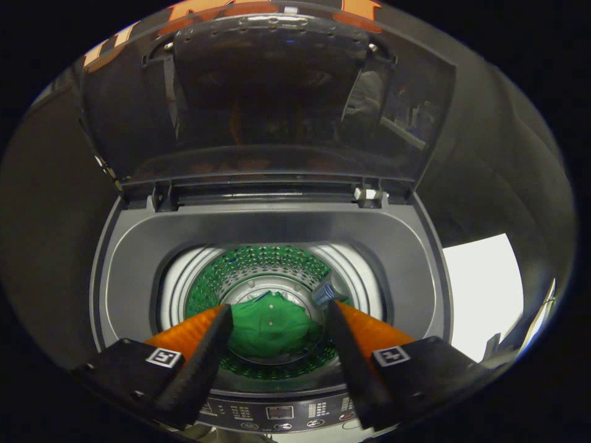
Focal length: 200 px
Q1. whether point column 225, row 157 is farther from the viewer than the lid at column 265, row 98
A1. Yep

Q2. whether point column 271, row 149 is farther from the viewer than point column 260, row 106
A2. Yep

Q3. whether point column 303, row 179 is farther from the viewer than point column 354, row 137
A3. Yep

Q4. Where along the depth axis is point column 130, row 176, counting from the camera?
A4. About 18.8 centimeters

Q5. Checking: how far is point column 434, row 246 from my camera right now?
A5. About 20.3 centimeters

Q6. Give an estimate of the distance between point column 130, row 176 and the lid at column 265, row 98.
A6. About 20.4 centimeters

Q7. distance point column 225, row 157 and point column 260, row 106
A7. About 7.8 centimeters

